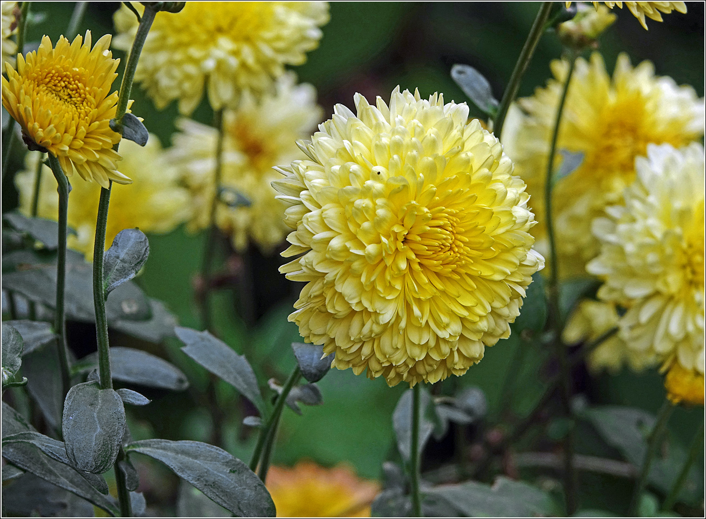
Input: Nearer to camera: the serrated leaf at [138, 369], or the grey-green leaf at [92, 426]? Reply in plain English.
Output: The grey-green leaf sits closer.
Input: What gripper opening do I need for the green stem at [61, 274]? Reply in plain English.
Output: Probably around 0.1 inches.
Input: Quick check: width of the grey-green leaf at [92, 426]? Reply in plain English.
Output: Best guess: 0.6 inches.
Input: What's the distance from my viewpoint to the green stem at [61, 274]? Reply in plain English.
Output: Around 10.9 inches.
